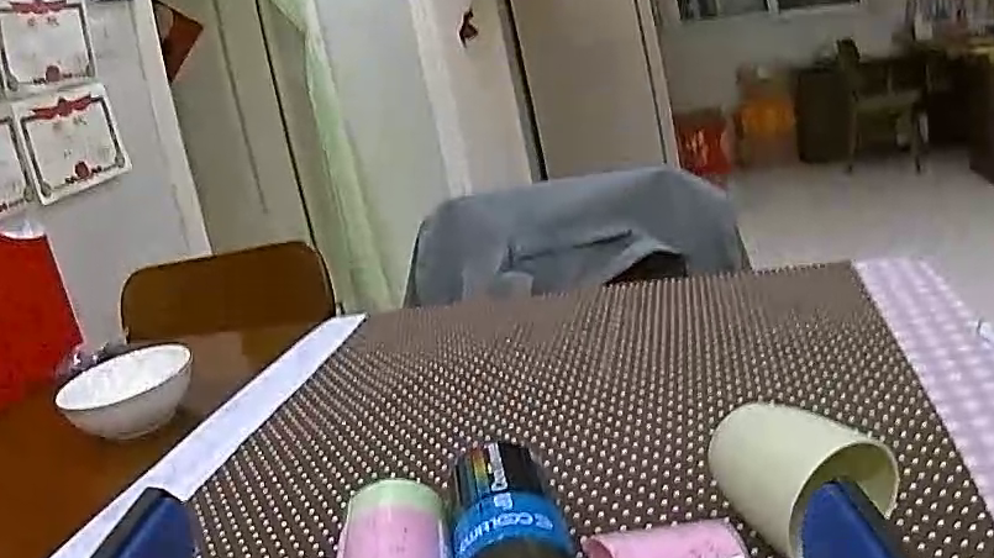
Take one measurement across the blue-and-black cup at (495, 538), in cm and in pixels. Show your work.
True size ~ 6.3 cm
Edge pixels: (450, 547), (567, 526)
Size in pixels = sqrt((567 - 450)**2 + (547 - 526)**2) = 119 px
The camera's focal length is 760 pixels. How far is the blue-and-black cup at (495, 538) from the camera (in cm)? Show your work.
Distance from the camera = focal length * true size / size in pixels = 760 * 6.3 / 119 = 40.2 cm
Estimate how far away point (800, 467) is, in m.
0.359
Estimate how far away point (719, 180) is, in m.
4.520
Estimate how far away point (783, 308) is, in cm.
72.8
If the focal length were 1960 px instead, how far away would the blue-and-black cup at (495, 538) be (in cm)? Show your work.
Distance from the camera = focal length * true size / size in pixels = 1960 * 6.3 / 119 = 103.8 cm
